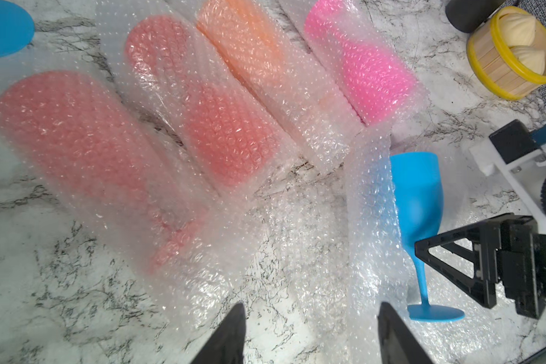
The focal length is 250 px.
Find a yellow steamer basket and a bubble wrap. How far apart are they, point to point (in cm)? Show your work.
Yellow steamer basket: pixel (506, 77), depth: about 46.6 cm
Bubble wrap: pixel (295, 88), depth: about 27.6 cm
Difference in the image plane: about 38.8 cm
Depth difference = 46.6 - 27.6 = 19.0 cm
Straight-line distance = sqrt(difference in the image plane^2 + depth difference^2) = sqrt(38.8^2 + 19.0^2) = 43.2 cm
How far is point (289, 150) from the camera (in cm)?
25.2
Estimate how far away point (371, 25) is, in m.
0.35
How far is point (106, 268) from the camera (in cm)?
24.6
